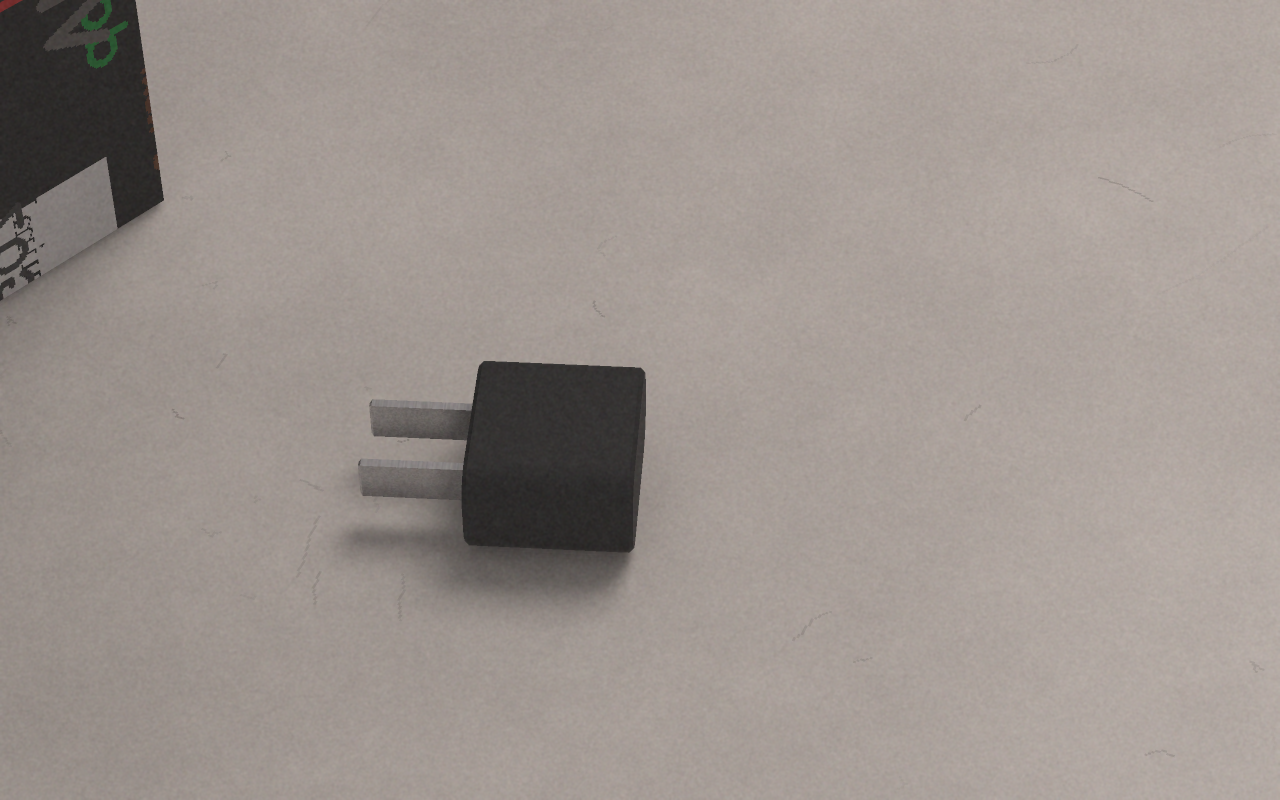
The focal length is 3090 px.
How far is point (x=388, y=487) located from the plug seen at (x=528, y=455), in mm? Number only.
23
Taking depth into account, what's the distance between point (x=424, y=179) and point (x=559, y=425), in mm? Number only.
82
Point (x=501, y=437) from point (x=591, y=544), distance, in mm? Number only.
20
Tell me the distance between point (x=726, y=313) and point (x=137, y=189). Report lengths in mm. Number only.
100
Could you estimate how far point (x=559, y=425) is from the camera, in mm? Number only.
453
how far away is the plug seen at (x=528, y=455) from the camera in this shot
Report lengths in mm. Number only.
449
From the camera, how far is point (x=726, y=313), in mm? Number only.
495
